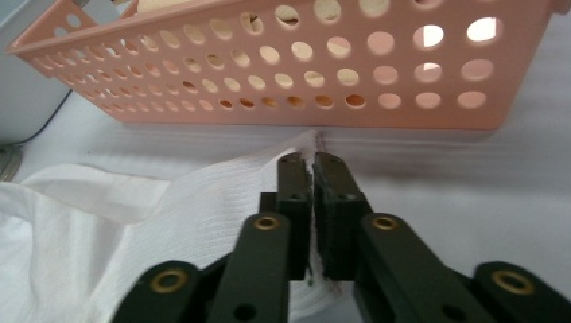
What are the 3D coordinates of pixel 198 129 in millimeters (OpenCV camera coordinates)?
(-59, -22, 202)

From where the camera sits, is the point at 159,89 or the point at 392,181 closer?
the point at 392,181

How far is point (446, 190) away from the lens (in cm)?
11.9

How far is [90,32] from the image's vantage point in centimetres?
14.0

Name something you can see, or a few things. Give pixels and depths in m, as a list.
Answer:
- ribbed cuff (222, 187): 0.155 m

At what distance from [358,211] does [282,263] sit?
27mm

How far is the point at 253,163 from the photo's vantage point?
16.2cm

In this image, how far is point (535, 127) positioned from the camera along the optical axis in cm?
11.9

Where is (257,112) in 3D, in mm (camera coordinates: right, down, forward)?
(-15, -28, 165)

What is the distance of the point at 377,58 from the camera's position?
10.7 cm

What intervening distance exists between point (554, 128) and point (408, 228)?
96mm

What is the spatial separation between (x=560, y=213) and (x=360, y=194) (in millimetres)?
79

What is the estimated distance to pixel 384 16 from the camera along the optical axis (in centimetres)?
9.1

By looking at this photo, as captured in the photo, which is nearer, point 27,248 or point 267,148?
point 267,148

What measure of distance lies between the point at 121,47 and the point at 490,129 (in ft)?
0.582

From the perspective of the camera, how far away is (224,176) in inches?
6.41

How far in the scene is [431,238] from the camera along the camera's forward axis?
0.111 meters

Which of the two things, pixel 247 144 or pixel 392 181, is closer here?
pixel 392 181
